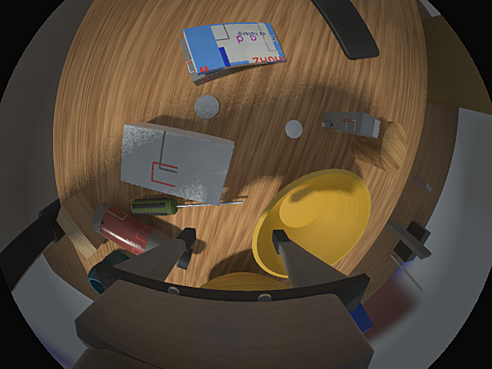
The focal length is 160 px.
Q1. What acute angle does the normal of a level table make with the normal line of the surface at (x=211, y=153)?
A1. 0°

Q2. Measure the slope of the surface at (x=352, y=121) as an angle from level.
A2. 90°

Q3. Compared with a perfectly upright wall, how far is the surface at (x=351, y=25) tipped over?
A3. 90°

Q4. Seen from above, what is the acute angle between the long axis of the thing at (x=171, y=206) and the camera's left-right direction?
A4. 3°

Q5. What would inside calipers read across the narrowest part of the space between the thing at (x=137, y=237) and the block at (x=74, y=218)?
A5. 2 centimeters

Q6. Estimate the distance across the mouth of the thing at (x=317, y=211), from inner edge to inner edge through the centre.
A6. 13 centimeters

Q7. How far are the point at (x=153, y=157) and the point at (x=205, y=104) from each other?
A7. 7 centimeters

